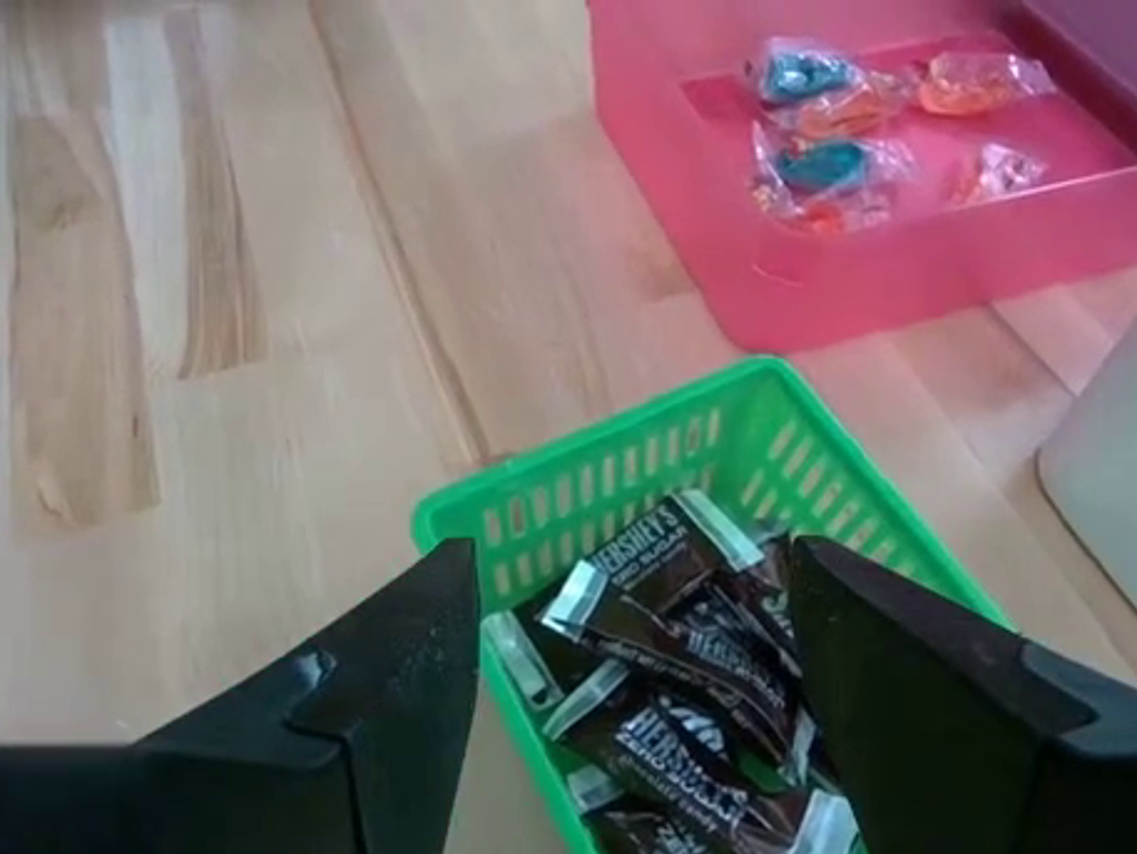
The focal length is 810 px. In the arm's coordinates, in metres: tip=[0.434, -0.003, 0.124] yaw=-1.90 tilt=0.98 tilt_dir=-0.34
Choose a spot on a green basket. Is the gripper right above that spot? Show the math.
Green basket: at (742, 436)
Where the gripper would land: (614, 776)
Offset right in the picture ≈ 0.039 m
Offset up in the picture ≈ 0.094 m
Picture right, in the arm's axes = (cos(yaw), sin(yaw)) = (cos(-1.90), sin(-1.90)) = (-0.323, -0.946)
Picture up, in the arm's axes = (-sin(yaw), cos(yaw)) = (0.946, -0.323)
Move = offset right × picture right + offset up × picture up = 0.039 × (-0.323, -0.946) + 0.094 × (0.946, -0.323) = (0.076, -0.067) m
Goal = tip + move = (0.434, -0.003) + (0.076, -0.067) = (0.510, -0.070) m
Distance to move = √(0.076² + (-0.067)²) = 0.101 m
Lined up (within 0.02 m)? 0.101 ≥ 0.02, so no
